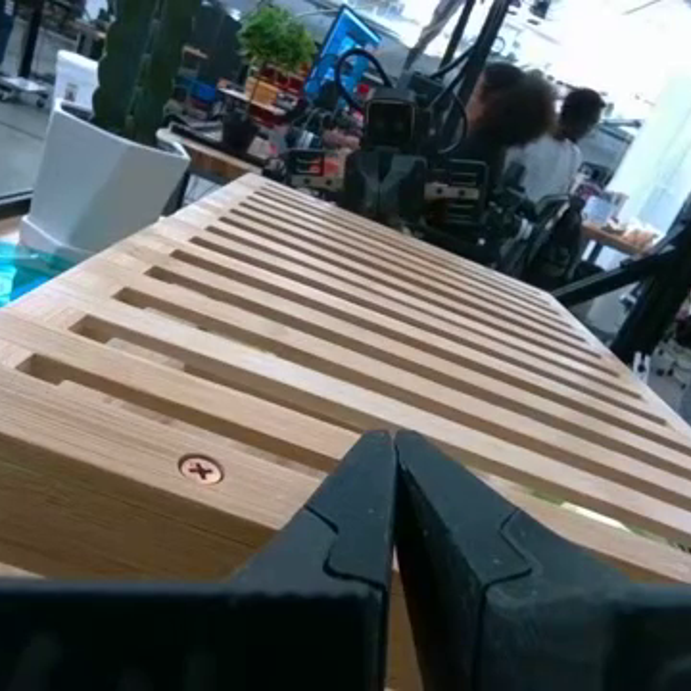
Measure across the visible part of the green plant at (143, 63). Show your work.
Actual span ≈ 6.7 cm
Opposite edges: (105, 52), (176, 74)
Apparent span = √((176 − 105)² + (74 − 52)²) = 74 px
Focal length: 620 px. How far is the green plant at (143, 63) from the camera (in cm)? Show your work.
Distance from the camera = focal length × actual span ÷ apparent span = 620 × 6.7 ÷ 74 = 56.1 cm
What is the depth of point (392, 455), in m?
0.092
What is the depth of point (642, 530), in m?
0.182
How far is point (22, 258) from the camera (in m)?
0.567
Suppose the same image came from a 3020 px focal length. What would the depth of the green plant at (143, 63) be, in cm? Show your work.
Distance from the camera = focal length × actual span ÷ apparent span = 3020 × 6.7 ÷ 74 = 273.4 cm
